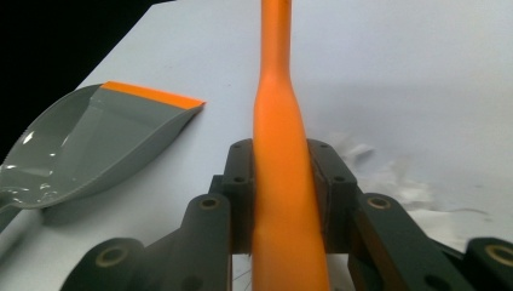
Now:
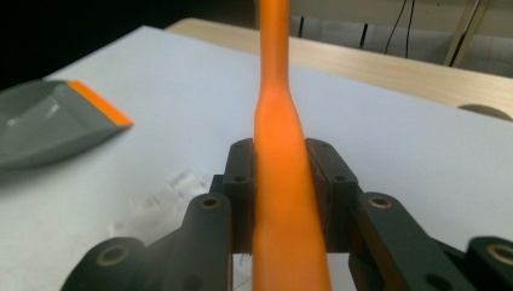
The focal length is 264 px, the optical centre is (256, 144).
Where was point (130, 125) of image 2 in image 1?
[202, 105]
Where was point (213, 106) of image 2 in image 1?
[296, 52]
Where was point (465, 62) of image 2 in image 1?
out of view
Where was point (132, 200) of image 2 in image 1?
hidden
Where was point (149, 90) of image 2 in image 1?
[202, 62]
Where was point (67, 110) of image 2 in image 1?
[117, 114]
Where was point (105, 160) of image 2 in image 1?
[195, 153]
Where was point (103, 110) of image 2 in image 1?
[160, 100]
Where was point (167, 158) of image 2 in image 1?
hidden
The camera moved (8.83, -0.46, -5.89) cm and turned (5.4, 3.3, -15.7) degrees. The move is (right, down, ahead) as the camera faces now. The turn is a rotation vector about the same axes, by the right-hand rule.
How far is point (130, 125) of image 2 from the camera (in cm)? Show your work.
Match in image 1: (202, 105)
Lens distortion: small
Corrected for the turn = (202, 105) rotated by (-5.4, -3.3, 15.7) degrees = (196, 114)
Shift in x = 196 - 130 = 66 px
Pixels from centre = 196 - 256 = -60 px
Depth = (focal length * move right - pixels from centre * move ahead) / shift = (264 * 8.83 - (-60) * (-5.89)) / 66 = (2331.12 - 353.4) / 66 = 1977.72 / 66 = 30.0 cm
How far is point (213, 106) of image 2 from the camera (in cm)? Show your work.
Match in image 1: (296, 52)
Lens distortion: small
Corrected for the turn = (296, 52) rotated by (-5.4, -3.3, 15.7) degrees = (299, 91)
Shift in x = 299 - 213 = 86 px
Pixels from centre = 299 - 256 = 43 px
Depth = (focal length * move right - pixels from centre * move ahead) / shift = (264 * 8.83 - 43 * (-5.89)) / 86 = (2331.12 - (-253.27)) / 86 = 2584.39 / 86 = 30.1 cm
